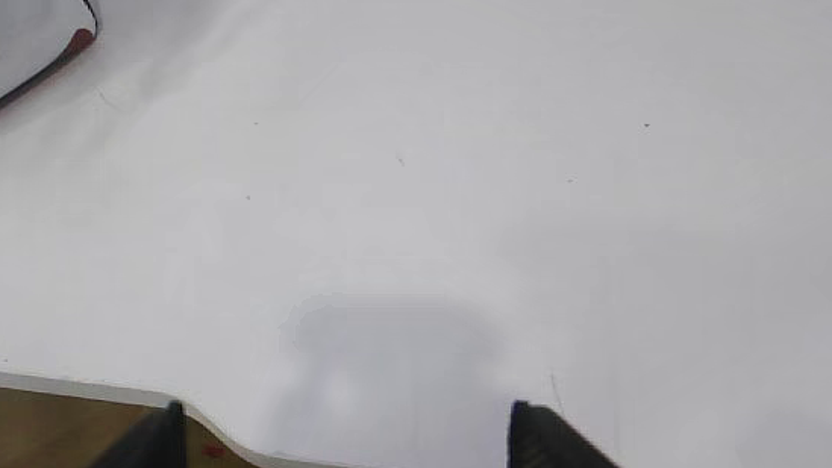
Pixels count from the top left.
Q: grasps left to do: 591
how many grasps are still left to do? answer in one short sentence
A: there are 591 grasps left to do.
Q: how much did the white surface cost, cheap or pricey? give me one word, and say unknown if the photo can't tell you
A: unknown
Q: How far past the fingertips, in the pointing direction, is the spot at (317, 465)?
A: That'd be 173 millimetres.
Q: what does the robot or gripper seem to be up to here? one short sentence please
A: it seems to be hovering over a mostly empty white surface without holding anything.
Q: How much up-down offset separates the spot at (317, 465) from the TCP's approach line in the tool frame?
A: Shift 131 millimetres down to line up.
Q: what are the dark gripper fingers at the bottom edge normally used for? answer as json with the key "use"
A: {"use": "grasping and holding objects"}
